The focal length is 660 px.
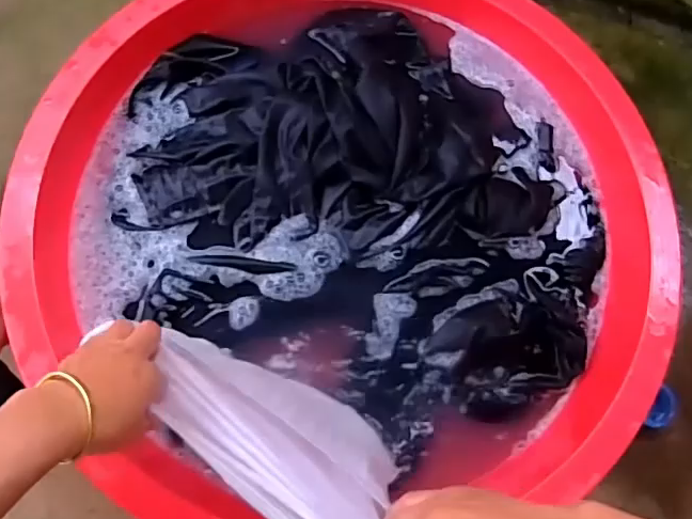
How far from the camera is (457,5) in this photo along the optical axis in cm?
80.4

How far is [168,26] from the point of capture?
0.771 metres

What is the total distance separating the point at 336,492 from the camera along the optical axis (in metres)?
0.441

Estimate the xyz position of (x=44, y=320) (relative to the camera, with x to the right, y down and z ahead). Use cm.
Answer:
(-29.1, 5.0, 59.0)

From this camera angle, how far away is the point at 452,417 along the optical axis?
0.681m

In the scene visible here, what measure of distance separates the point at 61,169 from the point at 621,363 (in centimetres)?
62.9

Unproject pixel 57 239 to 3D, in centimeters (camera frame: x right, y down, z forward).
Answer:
(-29.9, -3.1, 64.6)

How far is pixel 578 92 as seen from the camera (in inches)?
29.29

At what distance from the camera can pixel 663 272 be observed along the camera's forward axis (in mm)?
663

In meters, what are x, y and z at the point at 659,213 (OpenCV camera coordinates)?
(0.346, -0.064, 0.677)

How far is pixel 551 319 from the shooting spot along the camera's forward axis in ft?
2.249

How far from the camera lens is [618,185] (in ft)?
2.358

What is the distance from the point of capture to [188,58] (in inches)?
29.56
